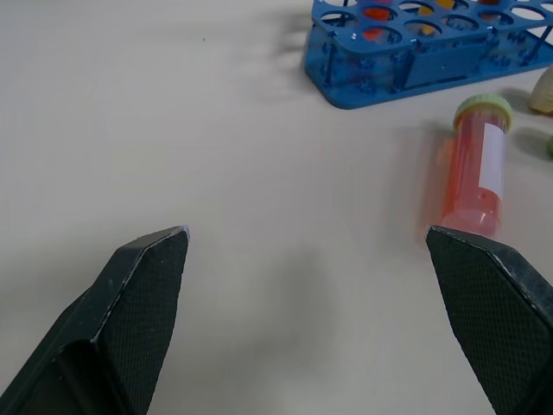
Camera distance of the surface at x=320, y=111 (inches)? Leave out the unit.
9.9
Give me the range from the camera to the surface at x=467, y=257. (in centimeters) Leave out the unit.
8.0
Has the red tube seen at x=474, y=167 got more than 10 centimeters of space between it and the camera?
yes
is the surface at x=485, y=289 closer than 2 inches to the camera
no
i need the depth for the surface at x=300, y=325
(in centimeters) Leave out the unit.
14.2
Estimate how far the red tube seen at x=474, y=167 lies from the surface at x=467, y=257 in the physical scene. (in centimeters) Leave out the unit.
12.7
